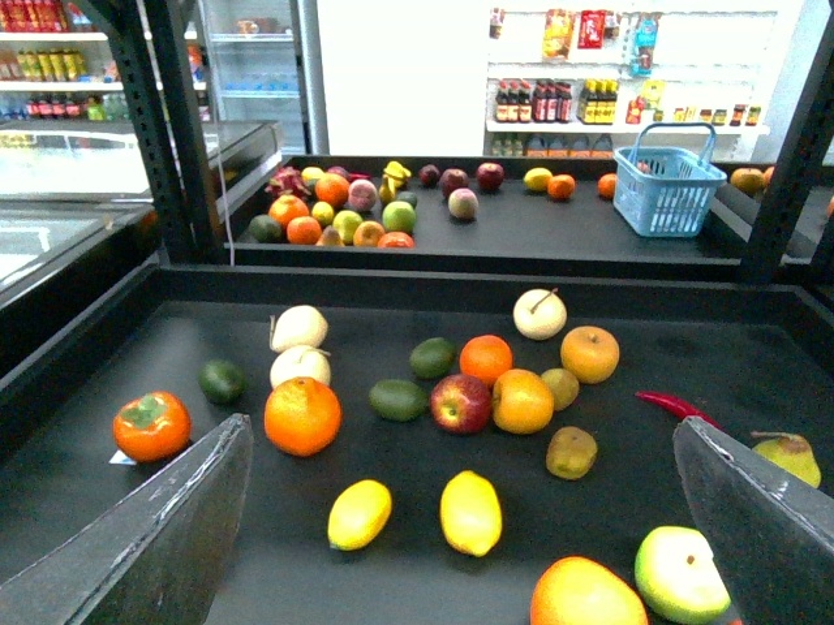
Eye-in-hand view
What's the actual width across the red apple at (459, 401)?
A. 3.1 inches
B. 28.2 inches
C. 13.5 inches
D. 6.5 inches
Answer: A. 3.1 inches
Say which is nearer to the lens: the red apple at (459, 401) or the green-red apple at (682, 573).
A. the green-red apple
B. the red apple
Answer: A. the green-red apple
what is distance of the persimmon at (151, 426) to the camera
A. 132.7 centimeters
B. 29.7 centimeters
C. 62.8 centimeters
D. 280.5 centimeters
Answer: C. 62.8 centimeters
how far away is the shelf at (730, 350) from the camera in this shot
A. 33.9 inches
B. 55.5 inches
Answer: A. 33.9 inches
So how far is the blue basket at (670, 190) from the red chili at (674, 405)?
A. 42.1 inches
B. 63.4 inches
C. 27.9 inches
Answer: C. 27.9 inches
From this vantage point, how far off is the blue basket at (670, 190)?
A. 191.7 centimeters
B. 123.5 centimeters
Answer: B. 123.5 centimeters
